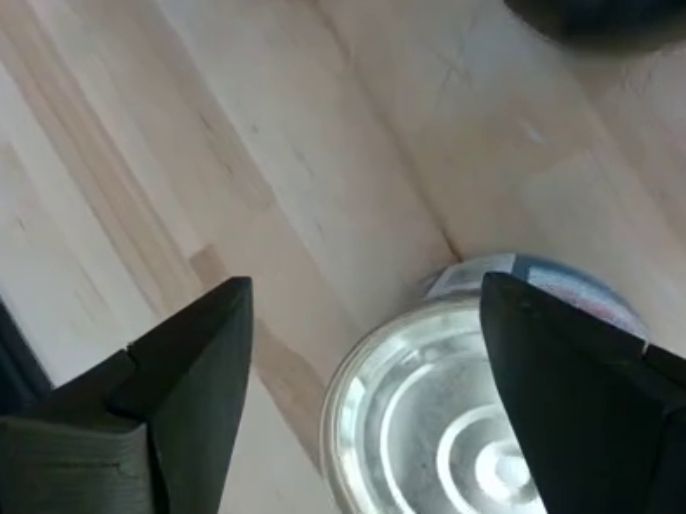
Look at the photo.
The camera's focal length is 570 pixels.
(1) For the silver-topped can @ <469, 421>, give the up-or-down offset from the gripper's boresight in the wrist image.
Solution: Down by 1.3 inches
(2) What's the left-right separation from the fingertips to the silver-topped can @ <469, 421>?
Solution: Right by 0.8 inches
